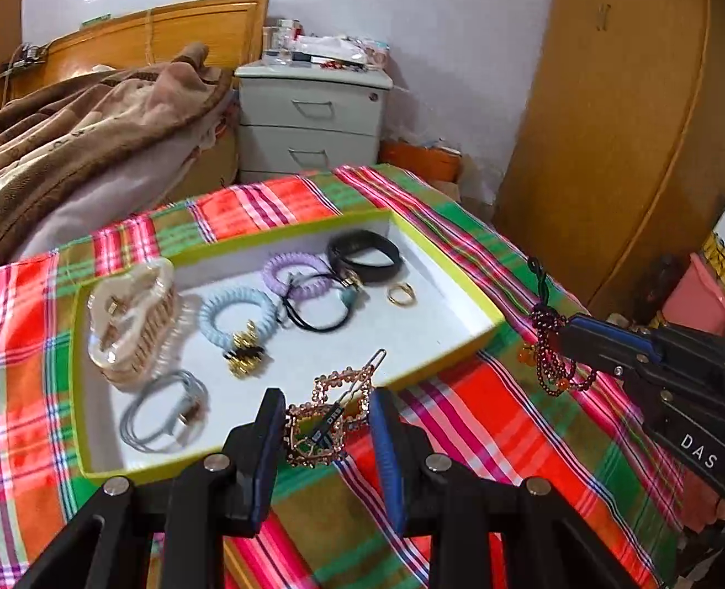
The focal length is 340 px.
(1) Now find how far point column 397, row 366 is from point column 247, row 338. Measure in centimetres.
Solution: approximately 10.0 centimetres
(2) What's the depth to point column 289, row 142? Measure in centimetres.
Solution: approximately 84.2 centimetres
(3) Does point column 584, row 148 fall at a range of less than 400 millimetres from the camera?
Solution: nope
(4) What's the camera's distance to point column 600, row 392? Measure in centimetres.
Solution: approximately 23.8 centimetres
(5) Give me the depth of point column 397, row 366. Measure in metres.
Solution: approximately 0.223 metres
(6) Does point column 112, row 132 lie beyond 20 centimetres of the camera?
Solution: yep
